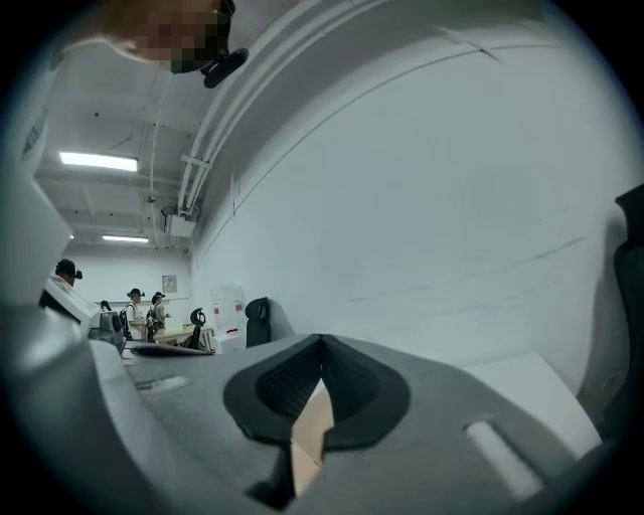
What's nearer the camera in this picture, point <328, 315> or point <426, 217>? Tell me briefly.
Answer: Point <426, 217>, it seems.
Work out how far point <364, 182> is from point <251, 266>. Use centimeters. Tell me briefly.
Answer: That's roughly 110.8 cm.
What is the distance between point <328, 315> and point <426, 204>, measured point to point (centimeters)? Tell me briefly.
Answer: I'd say 65.1 cm.
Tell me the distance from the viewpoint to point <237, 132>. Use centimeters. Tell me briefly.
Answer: Looks like 184.6 cm.
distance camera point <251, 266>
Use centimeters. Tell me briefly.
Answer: I'd estimate 124.9 cm.
